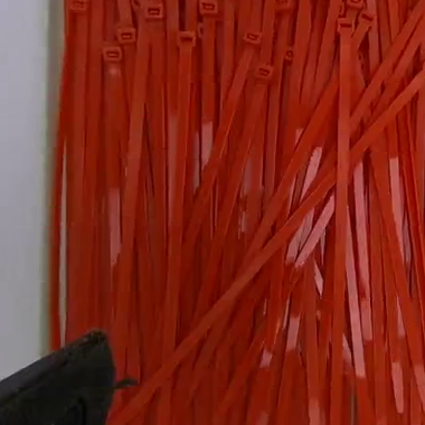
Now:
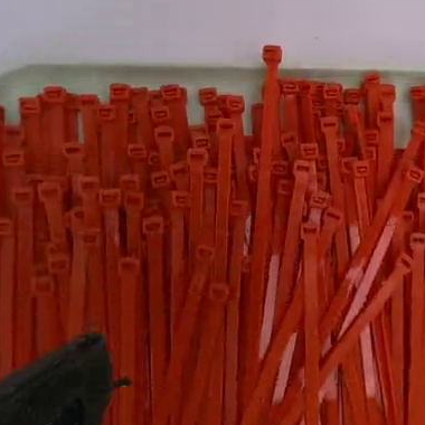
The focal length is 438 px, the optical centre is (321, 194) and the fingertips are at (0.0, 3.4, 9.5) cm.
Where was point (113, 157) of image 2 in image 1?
out of view
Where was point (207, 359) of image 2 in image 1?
[251, 130]
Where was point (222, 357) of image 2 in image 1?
[263, 135]
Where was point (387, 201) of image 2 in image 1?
[417, 11]
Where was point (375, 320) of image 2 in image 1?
[402, 112]
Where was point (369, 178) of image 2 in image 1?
out of view
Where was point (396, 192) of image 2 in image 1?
out of view
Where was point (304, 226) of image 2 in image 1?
[341, 21]
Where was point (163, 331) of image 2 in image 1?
[214, 99]
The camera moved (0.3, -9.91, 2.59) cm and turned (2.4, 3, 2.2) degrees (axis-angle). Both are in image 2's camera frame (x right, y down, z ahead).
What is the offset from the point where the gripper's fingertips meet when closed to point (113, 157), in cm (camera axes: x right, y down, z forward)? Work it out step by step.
Match in image 1: out of view, so can't triangulate
Estimated depth ≈ 21.1 cm
Right of the camera = (x - centre x) × depth / focal length = (113 - 321) × 21.1 / 438 = -10.0 cm
Down from the camera = (y - centre y) × depth / focal length = (157 - 194) × 21.1 / 438 = -1.8 cm
Offset = (right, down, depth) - fingertips = (-10.0, -1.8, 21.1) - (0.0, 3.4, 9.5) = (-10.0, -5.2, 11.6) cm
Between the fingers? no
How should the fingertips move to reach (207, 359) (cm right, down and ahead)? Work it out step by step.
Match in image 1: (251, 130)
Lens distortion: small
Corrected for the turn = (251, 130) rotated by (-2.4, -3, -2.2) degrees = (226, 151)
Shift in y = 151 - 359 = -208 px
Pixels from centre = 151 - 194 = -43 px
Depth = (focal length × move down - pixels from centre × move ahead) / shift = (438 × (-9.91) - (-43) × 2.59) / (-208) = (-4340.58 - (-111.37)) / (-208) = -4229.21 / (-208) = 20.3 cm
Right of the camera = (x - centre x) × depth / focal length = (207 - 321) × 20.3 / 438 = -5.3 cm
Down from the camera = (y - centre y) × depth / focal length = (359 - 194) × 20.3 / 438 = 7.6 cm
Offset = (right, down, depth) - fingertips = (-5.3, 7.6, 20.3) - (0.0, 3.4, 9.5) = (-5.3, 4.2, 10.8) cm
Between the fingers? no
